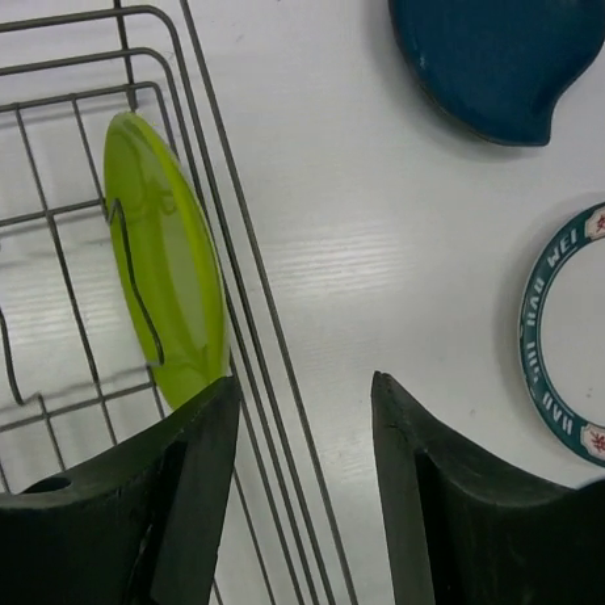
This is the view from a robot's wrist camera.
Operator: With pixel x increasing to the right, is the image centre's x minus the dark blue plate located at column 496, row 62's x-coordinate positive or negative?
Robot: negative
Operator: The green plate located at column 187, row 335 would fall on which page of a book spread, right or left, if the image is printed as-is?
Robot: left
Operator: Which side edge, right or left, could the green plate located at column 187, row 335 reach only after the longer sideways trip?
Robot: right
